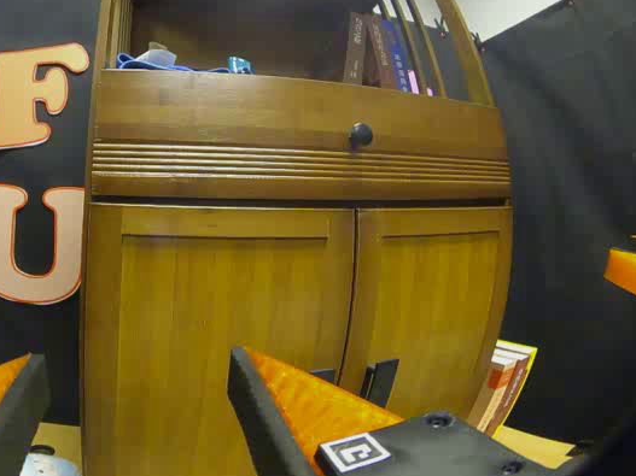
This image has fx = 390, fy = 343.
How far is the spot at pixel 359,365 to the spot at pixel 352,359 (millimeters)? No need to be exact. Digits only. 15
Is the spot at pixel 359,365 or the spot at pixel 112,362 the nearer one? spot at pixel 112,362
From the viewpoint of this shot, is the spot at pixel 352,359 under 300 mm away? No
Which of the spot at pixel 401,168 and the spot at pixel 430,383 is at the front, depth-wise? spot at pixel 401,168
How far is the spot at pixel 106,303 from me, looking through this camera (millimeters)? No need to be exact. Digits only. 307
how far away is the spot at pixel 456,236 from the camera in this shot
In millimeters, please. No need to be exact. Digits only. 482
